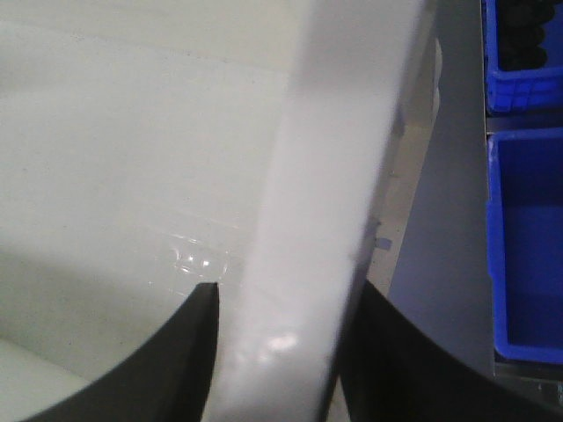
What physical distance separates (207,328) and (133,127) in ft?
0.869

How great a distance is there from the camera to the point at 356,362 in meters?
0.108

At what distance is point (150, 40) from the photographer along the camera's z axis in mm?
326

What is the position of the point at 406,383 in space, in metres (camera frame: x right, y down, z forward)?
(0.024, 0.036, 0.084)

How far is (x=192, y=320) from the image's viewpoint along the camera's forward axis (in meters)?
0.088

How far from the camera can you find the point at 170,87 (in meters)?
0.318

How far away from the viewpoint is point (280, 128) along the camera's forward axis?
85mm

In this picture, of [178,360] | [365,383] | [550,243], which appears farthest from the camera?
[550,243]

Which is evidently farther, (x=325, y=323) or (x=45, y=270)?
(x=45, y=270)

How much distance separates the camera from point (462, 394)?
2.86 inches

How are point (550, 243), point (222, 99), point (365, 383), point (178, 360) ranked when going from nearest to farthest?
1. point (178, 360)
2. point (365, 383)
3. point (222, 99)
4. point (550, 243)

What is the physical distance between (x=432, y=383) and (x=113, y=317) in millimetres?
276

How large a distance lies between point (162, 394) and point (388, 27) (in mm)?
74

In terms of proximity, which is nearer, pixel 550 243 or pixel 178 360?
pixel 178 360

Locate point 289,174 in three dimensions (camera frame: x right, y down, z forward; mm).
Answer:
(2, -4, 85)

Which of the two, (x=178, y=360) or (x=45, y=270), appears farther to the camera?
(x=45, y=270)

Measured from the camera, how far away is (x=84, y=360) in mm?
308

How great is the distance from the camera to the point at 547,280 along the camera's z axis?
0.828 meters

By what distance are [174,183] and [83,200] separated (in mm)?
78

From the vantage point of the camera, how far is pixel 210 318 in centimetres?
9.6

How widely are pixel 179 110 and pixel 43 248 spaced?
150 mm

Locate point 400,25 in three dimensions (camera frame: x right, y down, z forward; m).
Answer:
(0.023, -0.033, 0.083)

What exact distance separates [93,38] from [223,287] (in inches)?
8.85
